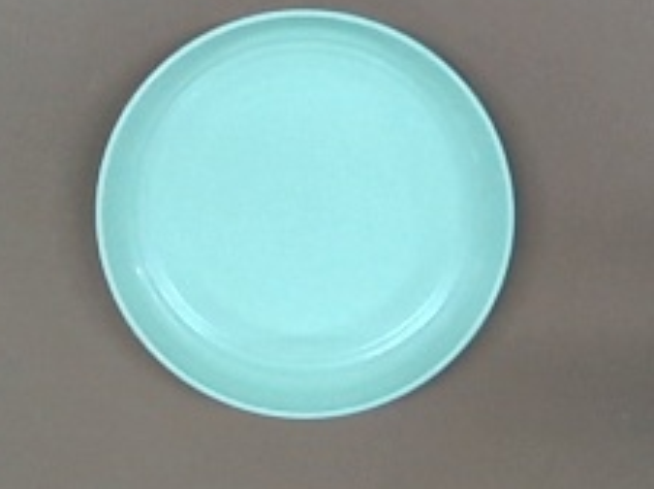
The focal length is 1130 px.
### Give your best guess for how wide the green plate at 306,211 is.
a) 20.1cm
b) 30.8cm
a) 20.1cm

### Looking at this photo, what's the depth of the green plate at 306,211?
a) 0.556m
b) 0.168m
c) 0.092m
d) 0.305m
a) 0.556m

